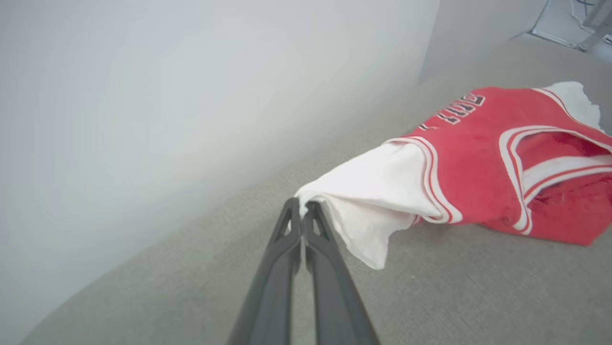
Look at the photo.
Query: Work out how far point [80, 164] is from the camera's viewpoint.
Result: 0.315 metres from the camera.
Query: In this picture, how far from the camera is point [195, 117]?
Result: The depth is 0.365 metres.
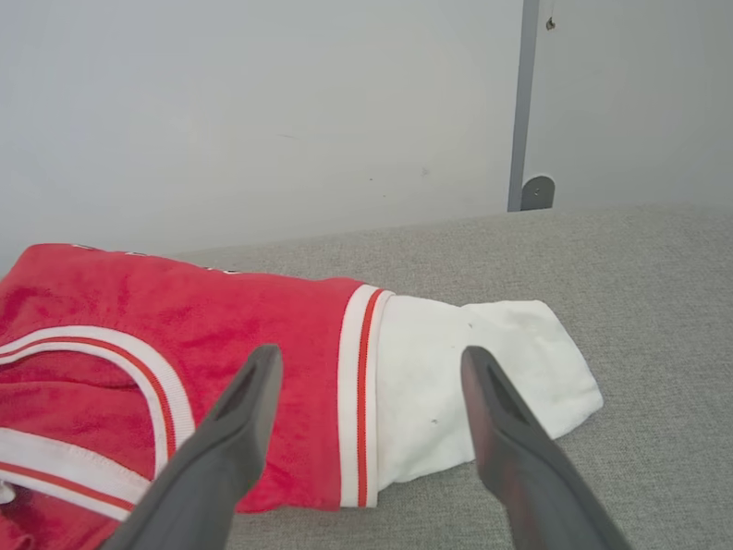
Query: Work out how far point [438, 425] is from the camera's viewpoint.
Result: 0.200 metres from the camera.
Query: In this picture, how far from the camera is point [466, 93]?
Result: The depth is 0.485 metres.
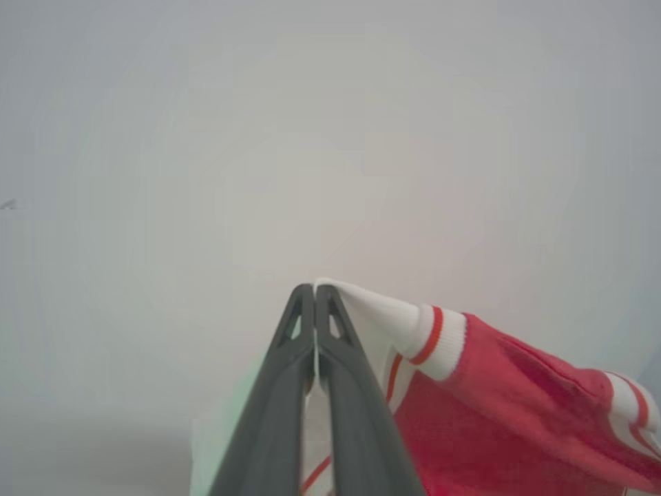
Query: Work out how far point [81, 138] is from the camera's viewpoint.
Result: 0.216 metres from the camera.
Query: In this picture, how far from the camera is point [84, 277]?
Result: The depth is 0.226 metres.
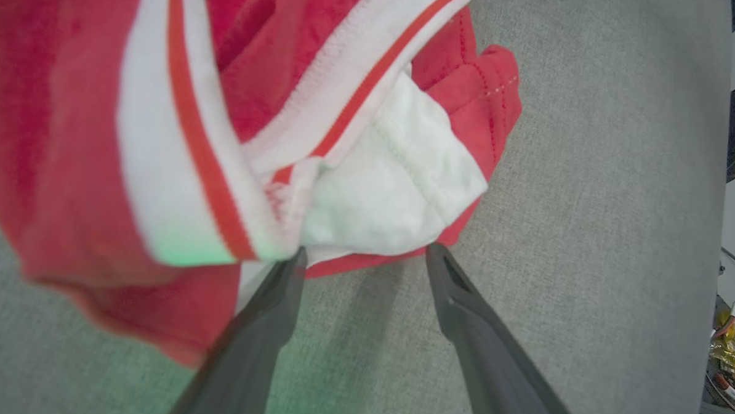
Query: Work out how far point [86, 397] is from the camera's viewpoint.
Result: 0.098 metres from the camera.
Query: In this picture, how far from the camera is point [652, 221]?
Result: The depth is 0.164 metres.
